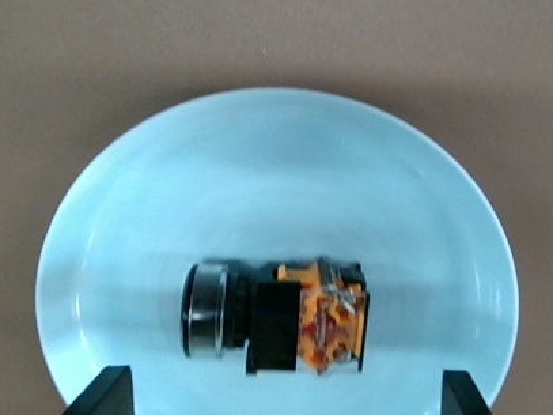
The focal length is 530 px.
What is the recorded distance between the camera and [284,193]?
0.205m

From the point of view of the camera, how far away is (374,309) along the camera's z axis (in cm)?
21.7

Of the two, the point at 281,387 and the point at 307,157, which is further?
the point at 281,387

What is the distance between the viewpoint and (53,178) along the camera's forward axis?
0.212m

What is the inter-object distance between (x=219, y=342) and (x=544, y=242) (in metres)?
0.134

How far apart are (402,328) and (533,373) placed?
64 millimetres

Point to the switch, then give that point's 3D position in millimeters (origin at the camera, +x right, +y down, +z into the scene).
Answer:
(276, 319), at (0, 39, 187)

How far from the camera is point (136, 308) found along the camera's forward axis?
22.4 centimetres

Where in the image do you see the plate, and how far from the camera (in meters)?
(284,191), 0.205 meters

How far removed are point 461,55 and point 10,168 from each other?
0.177 metres

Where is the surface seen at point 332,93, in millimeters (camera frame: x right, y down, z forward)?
(21, -43, 194)

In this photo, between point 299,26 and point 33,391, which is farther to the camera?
point 33,391

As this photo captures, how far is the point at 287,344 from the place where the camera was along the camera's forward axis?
18.9 centimetres

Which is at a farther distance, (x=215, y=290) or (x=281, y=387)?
(x=281, y=387)

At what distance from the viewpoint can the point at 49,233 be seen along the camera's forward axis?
19.8cm

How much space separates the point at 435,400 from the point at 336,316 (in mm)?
72

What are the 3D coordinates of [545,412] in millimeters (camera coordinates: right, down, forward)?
(122, 93, 229)

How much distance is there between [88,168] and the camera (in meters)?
0.190

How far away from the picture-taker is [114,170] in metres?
0.196
